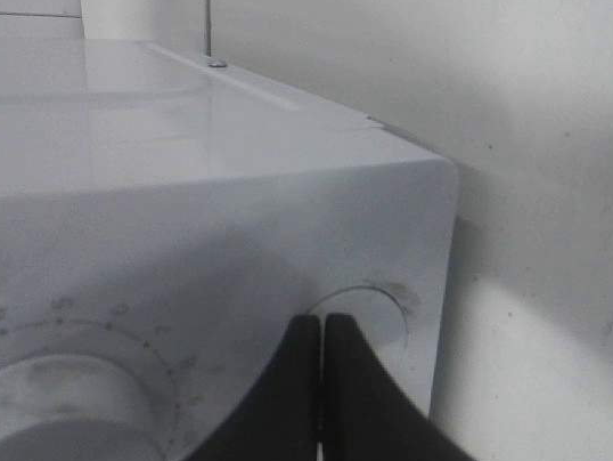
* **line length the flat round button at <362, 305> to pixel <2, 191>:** 3.0 inches
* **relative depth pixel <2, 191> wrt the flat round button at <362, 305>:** -1.5 inches
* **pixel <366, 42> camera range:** 7.5 inches
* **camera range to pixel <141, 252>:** 4.0 inches
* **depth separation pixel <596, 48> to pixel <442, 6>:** 1.6 inches
